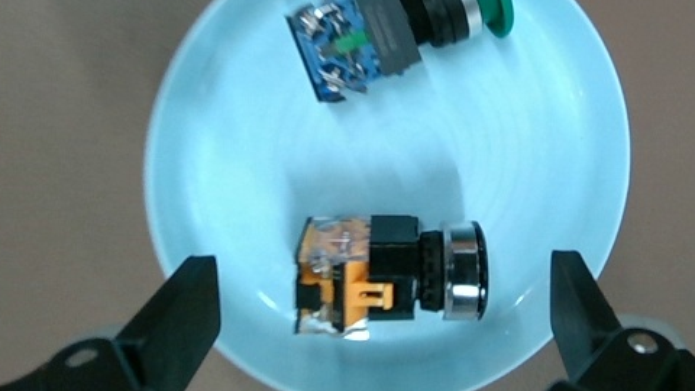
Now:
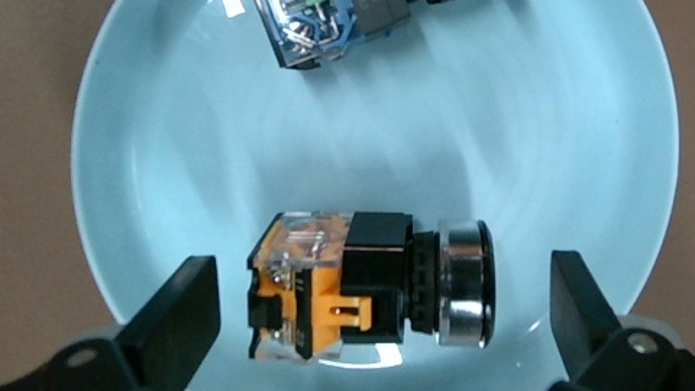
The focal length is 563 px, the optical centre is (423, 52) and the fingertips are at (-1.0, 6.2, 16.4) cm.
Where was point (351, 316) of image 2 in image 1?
[376, 298]
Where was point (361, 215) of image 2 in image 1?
[377, 217]
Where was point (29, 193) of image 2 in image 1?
[101, 203]
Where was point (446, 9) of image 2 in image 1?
[447, 50]
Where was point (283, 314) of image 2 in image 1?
[321, 299]
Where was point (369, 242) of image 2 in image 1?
[388, 240]
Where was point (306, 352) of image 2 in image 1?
[340, 327]
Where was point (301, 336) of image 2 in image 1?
[337, 315]
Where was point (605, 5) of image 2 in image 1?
[573, 45]
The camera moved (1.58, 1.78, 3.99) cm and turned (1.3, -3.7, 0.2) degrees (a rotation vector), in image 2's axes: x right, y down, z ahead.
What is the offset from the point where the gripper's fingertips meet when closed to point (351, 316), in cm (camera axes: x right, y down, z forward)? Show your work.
Same point in image 1: (376, 298)
Lens distortion: small
Without the rotation = (376, 298) rotated by (-1.3, 3.7, -0.2) degrees = (413, 313)
Parallax in x = 413 - 351 = 62 px
Pixels from centre = 413 - 423 = -10 px
Depth = (focal length * move right - pixels from centre * move ahead) / parallax = (563 * 1.58 - (-10) * 3.99) / 62 = (889.54 - (-39.9)) / 62 = 929.44 / 62 = 15.0 cm
Right of the camera = (x - centre x) * depth / focal length = (351 - 423) * 15.0 / 563 = -1.9 cm
Down from the camera = (y - centre y) * depth / focal length = (316 - 52) * 15.0 / 563 = 7.0 cm
Offset = (right, down, depth) - fingertips = (-1.9, 7.0, 15.0) - (-1.0, 6.2, 16.4) = (-0.9, 0.8, -1.4) cm
Between the fingers? yes
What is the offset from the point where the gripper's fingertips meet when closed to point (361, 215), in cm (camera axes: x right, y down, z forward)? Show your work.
Same point in image 1: (377, 217)
Lens distortion: small
Without the rotation = (377, 217) rotated by (-1.3, 3.7, -0.2) degrees = (414, 231)
Parallax in x = 414 - 361 = 53 px
Pixels from centre = 414 - 423 = -9 px
Depth = (focal length * move right - pixels from centre * move ahead) / parallax = (563 * 1.58 - (-9) * 3.99) / 53 = (889.54 - (-35.91)) / 53 = 925.45 / 53 = 17.5 cm
Right of the camera = (x - centre x) * depth / focal length = (361 - 423) * 17.5 / 563 = -1.9 cm
Down from the camera = (y - centre y) * depth / focal length = (215 - 52) * 17.5 / 563 = 5.1 cm
Offset = (right, down, depth) - fingertips = (-1.9, 5.1, 17.5) - (-1.0, 6.2, 16.4) = (-0.9, -1.1, 1.1) cm
Between the fingers? maybe
